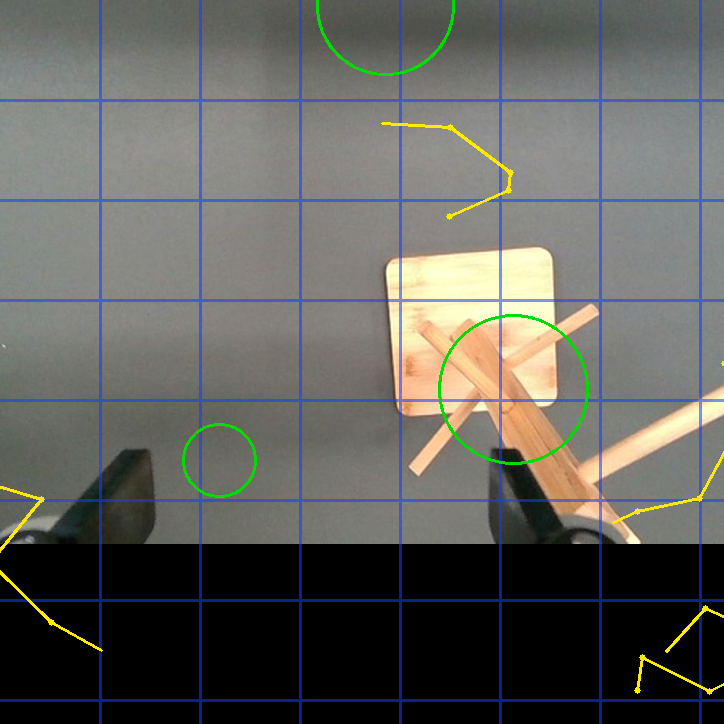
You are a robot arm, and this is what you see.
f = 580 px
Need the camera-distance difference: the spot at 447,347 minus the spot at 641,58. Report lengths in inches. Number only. -8.5
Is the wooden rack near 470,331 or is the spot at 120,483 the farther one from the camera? wooden rack near 470,331
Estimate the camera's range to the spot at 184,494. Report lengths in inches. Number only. 24.0
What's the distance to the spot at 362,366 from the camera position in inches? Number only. 23.1
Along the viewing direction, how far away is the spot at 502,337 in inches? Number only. 22.4
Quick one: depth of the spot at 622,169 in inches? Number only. 21.9
